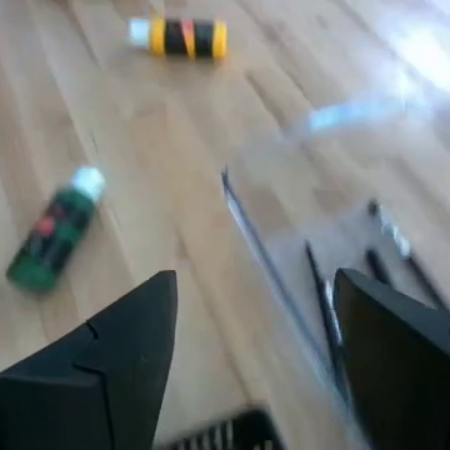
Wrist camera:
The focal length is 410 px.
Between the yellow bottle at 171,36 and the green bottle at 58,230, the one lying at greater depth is the yellow bottle.
